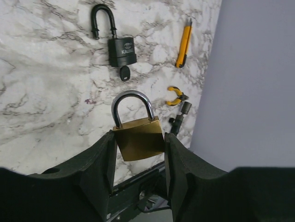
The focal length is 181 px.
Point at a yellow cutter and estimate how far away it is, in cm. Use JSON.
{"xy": [183, 46], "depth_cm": 53.3}
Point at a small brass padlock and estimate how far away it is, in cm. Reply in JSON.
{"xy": [138, 136], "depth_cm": 14.2}
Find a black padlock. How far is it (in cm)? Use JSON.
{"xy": [121, 50], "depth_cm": 31.8}
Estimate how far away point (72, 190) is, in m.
0.063
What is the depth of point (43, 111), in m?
0.259
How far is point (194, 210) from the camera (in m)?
0.066
